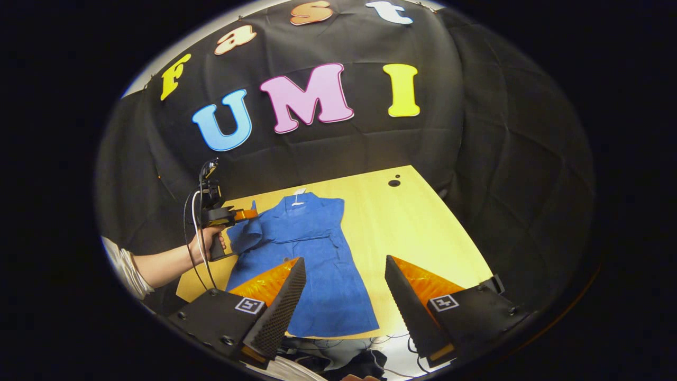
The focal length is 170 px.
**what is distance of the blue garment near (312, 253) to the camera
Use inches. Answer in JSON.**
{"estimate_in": 17.9}

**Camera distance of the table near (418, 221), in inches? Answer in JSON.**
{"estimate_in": 19.1}

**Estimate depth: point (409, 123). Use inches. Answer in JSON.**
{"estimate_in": 26.3}

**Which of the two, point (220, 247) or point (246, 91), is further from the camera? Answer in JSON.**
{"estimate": "point (246, 91)"}

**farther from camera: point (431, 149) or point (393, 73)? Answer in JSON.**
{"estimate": "point (431, 149)"}

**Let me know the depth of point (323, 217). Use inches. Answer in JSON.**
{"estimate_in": 23.6}

